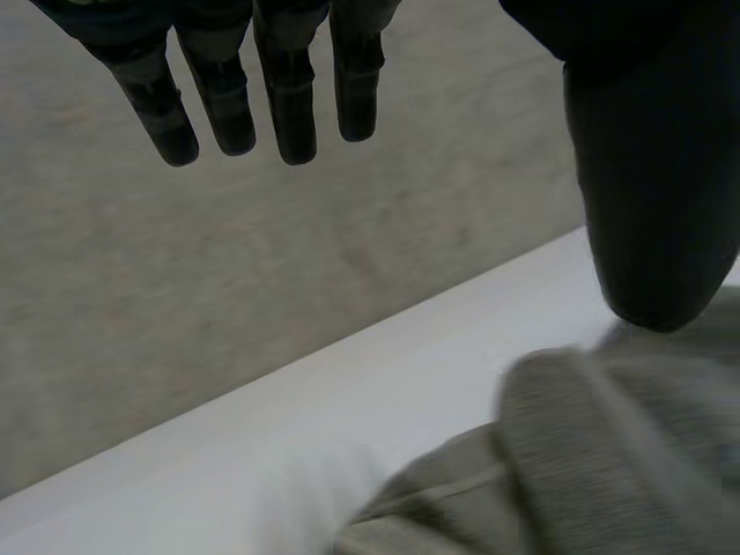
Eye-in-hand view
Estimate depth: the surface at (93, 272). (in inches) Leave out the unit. 22.9
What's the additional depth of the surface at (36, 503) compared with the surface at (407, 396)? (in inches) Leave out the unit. 3.5
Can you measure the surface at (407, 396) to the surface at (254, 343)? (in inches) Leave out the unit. 12.2
